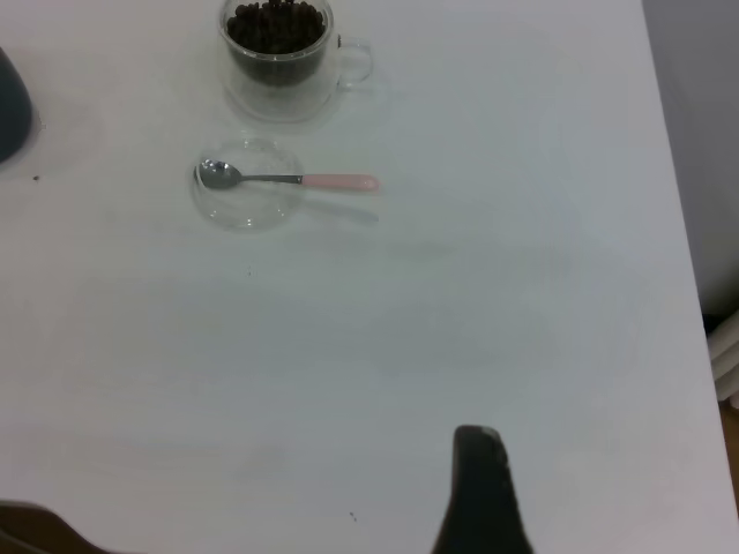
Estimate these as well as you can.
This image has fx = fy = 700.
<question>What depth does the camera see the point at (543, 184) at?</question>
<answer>0.570 meters</answer>
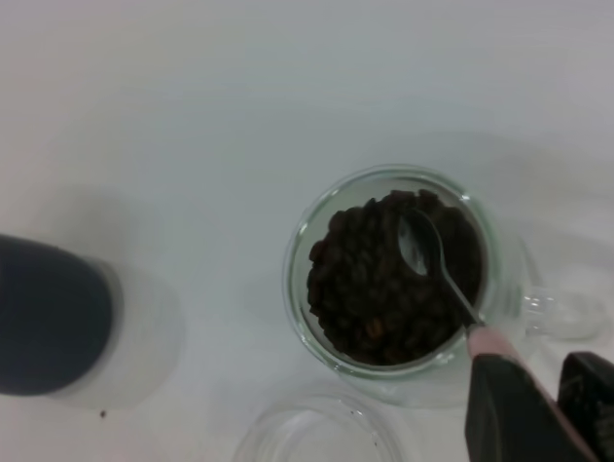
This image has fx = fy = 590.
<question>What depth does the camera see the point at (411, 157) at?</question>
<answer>0.332 meters</answer>
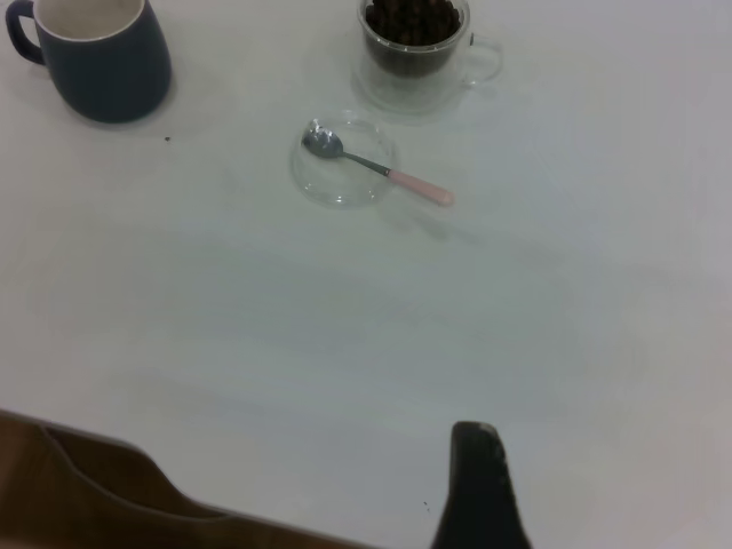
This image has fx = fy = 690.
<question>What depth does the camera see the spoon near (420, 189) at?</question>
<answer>0.547 meters</answer>
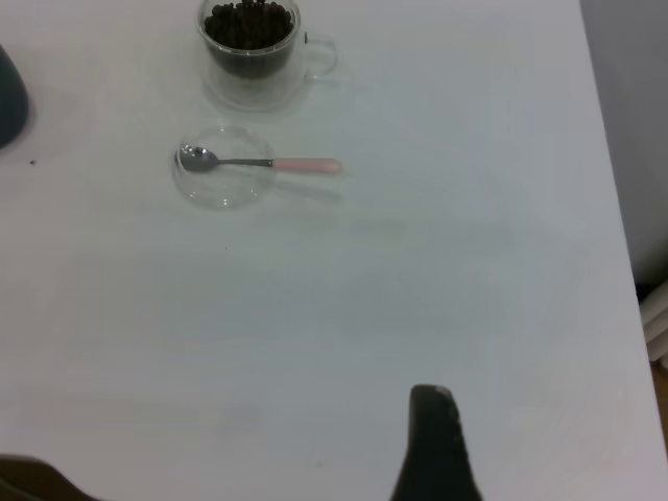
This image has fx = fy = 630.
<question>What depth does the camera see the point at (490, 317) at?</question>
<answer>0.501 meters</answer>
